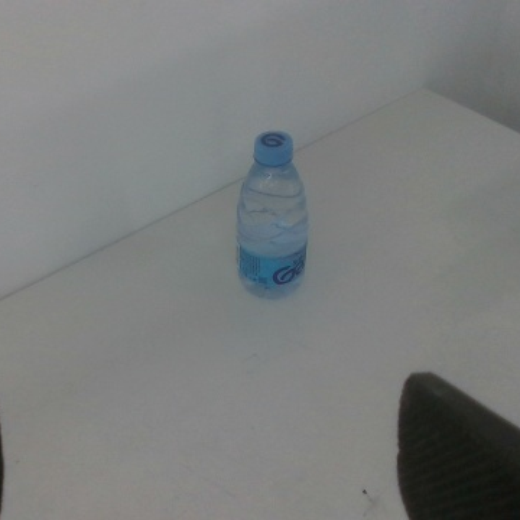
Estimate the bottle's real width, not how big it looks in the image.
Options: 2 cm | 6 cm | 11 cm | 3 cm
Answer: 6 cm
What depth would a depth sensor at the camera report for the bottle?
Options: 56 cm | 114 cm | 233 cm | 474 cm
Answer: 56 cm
